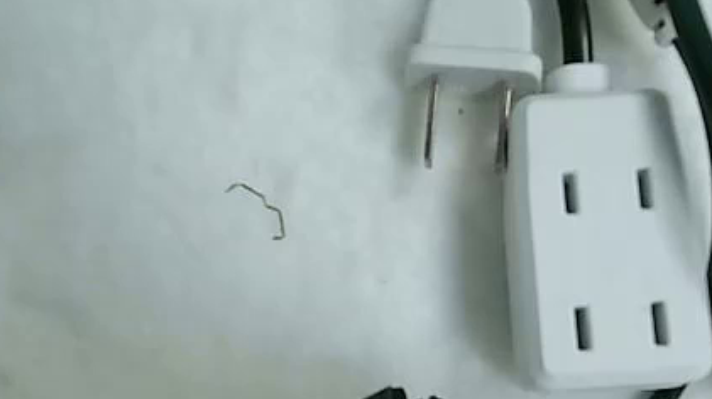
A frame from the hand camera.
Operator: To set a block down between the white rectangular plastic outlet socket and the white two-prong plug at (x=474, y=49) in the image, which side of the white rectangular plastic outlet socket should it go on, left or right?
Robot: Left
Operator: Which side of the white rectangular plastic outlet socket, left or right from the camera's view, is nearer to the white two-prong plug for a hand to reach in?
Robot: Left
Operator: A caption banner slides in from one edge of the photo. From which edge, top or bottom, must it come to cover the white rectangular plastic outlet socket before the white two-prong plug?
Robot: Bottom
